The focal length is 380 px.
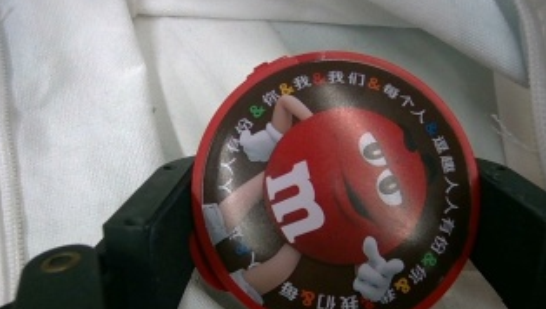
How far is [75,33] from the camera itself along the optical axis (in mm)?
150

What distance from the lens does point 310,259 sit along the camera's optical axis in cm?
7.7

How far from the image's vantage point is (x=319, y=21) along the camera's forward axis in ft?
0.540

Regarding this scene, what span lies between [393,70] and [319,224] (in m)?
0.040

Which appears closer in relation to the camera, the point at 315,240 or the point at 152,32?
the point at 315,240

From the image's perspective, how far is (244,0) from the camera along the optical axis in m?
0.162

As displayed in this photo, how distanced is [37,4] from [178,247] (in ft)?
0.418

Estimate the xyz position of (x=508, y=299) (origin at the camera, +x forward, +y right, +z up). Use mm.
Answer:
(68, 45, -28)

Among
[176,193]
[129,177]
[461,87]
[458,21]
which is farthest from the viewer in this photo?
[461,87]

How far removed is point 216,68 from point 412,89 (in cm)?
10.0

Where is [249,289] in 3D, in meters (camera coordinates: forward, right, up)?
(0.078, -0.005, -0.028)

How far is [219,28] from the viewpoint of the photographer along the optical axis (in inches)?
6.64

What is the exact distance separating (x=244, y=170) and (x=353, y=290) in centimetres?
3.4

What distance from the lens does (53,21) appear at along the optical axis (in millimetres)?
148

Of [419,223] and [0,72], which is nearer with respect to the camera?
[419,223]

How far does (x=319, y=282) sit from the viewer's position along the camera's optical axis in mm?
77

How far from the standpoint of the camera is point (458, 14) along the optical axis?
0.362 ft

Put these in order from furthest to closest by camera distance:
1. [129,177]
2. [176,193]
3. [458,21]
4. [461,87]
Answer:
[461,87] → [129,177] → [458,21] → [176,193]

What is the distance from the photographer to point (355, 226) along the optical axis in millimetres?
78

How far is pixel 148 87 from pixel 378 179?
0.110 meters

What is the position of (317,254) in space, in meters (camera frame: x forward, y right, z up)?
(0.077, 0.009, -0.021)

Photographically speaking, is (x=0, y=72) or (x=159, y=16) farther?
(x=159, y=16)

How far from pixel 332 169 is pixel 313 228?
0.51 inches
